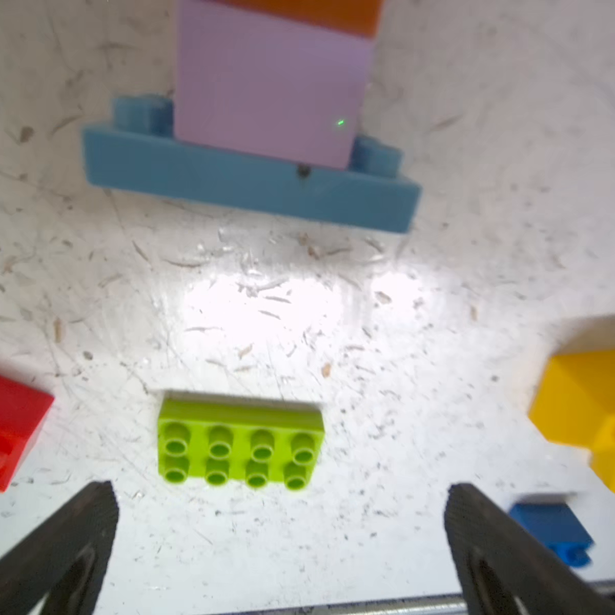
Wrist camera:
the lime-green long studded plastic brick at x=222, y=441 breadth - 1.2 inches
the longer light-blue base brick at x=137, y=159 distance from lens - 2.4 inches
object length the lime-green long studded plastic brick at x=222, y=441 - 2.4 inches
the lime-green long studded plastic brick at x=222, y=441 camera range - 4.9 inches
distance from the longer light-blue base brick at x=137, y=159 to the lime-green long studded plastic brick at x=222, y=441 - 3.7 inches
